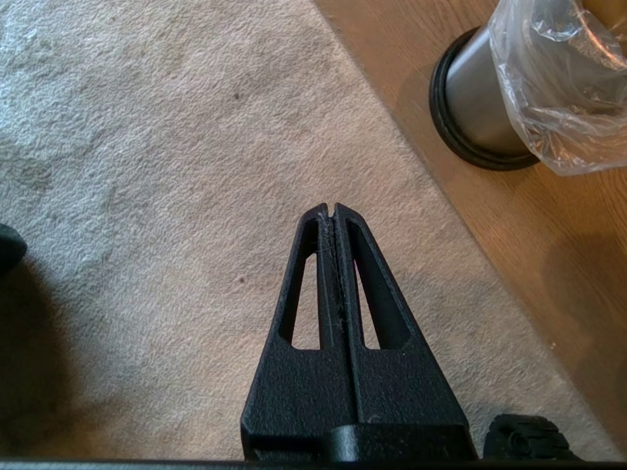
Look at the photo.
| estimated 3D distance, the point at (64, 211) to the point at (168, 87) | 0.252 meters |
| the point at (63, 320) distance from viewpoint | 0.628 meters |
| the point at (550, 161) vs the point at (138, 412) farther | The point at (138, 412) |
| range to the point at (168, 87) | 0.661 meters |
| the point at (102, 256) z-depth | 0.637 meters |
